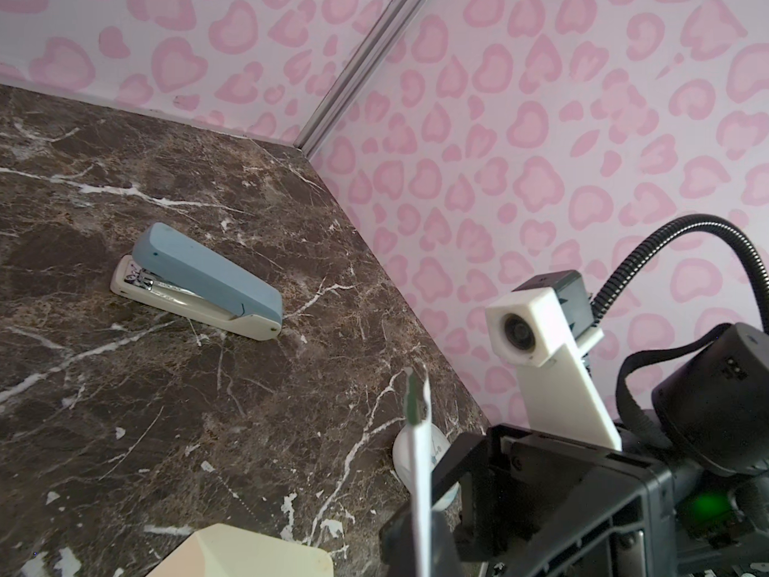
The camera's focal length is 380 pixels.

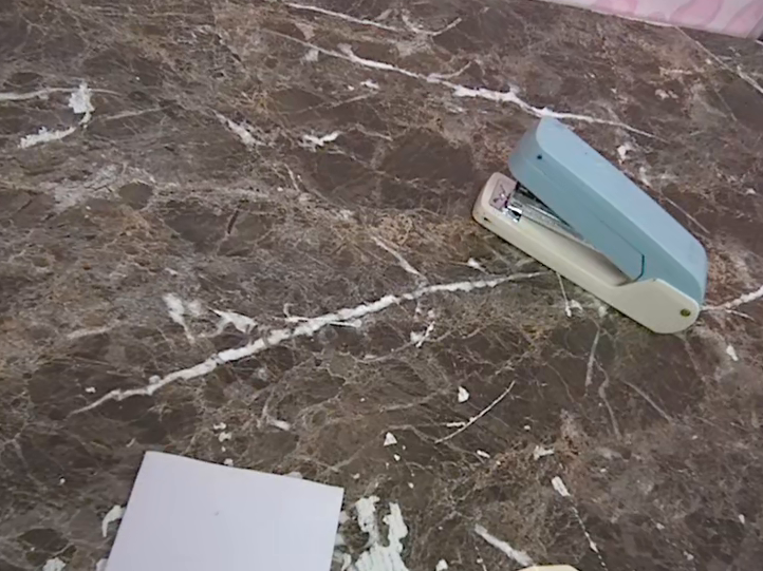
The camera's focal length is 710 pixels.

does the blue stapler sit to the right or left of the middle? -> right
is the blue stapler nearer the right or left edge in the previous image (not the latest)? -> left
